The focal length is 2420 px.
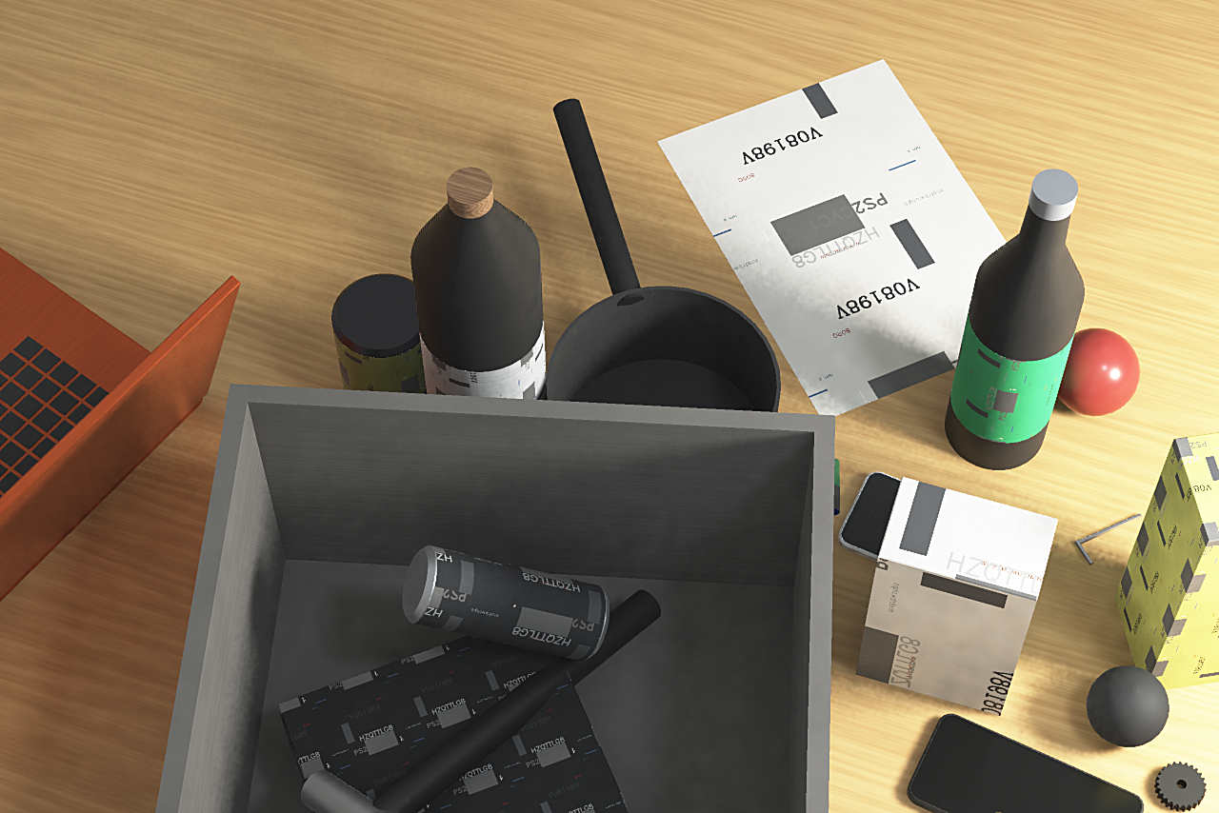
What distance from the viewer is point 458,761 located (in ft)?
5.276

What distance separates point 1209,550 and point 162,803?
67.3 centimetres

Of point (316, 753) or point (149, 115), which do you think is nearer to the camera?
point (316, 753)

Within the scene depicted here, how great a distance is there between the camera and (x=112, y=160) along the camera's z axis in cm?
197.9

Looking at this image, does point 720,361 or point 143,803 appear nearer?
point 143,803

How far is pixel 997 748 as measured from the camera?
66.58 inches

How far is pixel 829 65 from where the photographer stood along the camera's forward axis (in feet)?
6.661

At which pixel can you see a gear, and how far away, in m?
(1183, 779), 1.678 m

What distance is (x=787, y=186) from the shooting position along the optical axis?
6.440 ft

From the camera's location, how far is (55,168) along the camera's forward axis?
6.480ft

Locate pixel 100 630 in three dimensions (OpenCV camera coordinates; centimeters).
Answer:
(-36.8, 16.2, 175.1)

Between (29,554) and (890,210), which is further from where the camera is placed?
(890,210)

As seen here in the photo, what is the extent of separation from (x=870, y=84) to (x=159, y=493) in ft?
2.231

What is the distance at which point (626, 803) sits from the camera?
5.498 feet

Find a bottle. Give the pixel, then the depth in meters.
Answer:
(479, 296), 1.614 meters

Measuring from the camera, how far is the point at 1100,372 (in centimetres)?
179.4

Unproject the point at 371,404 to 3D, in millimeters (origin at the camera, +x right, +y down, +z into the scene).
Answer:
(-156, -2, 1593)

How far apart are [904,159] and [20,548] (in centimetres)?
77.4

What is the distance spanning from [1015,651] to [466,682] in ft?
1.228
